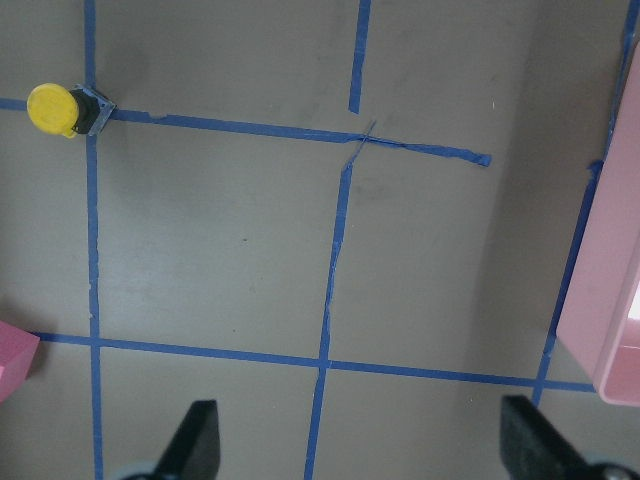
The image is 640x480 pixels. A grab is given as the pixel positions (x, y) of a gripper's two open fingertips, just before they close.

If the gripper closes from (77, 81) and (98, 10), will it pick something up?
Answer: No

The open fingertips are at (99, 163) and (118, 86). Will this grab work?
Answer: No

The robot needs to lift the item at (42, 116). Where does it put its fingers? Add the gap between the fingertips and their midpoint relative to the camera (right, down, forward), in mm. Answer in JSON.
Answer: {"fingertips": [[67, 71], [72, 146]], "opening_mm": 59, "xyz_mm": [-208, -110, 383]}

